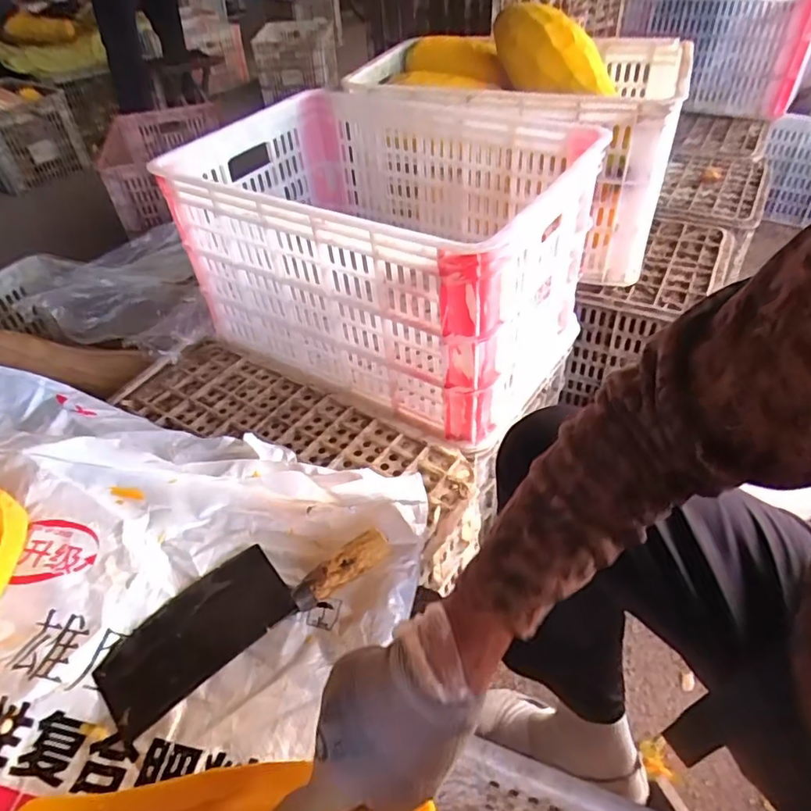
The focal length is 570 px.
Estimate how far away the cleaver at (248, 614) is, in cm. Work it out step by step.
Opposite edges: (111, 718), (371, 529)
Actual size ≈ 29.9 cm
Size in pixels = √((371 − 111)² + (718 − 529)²) = 321 px
Depth = focal length × actual size / size in pixels = 570 × 29.9 / 321 = 53.1 cm
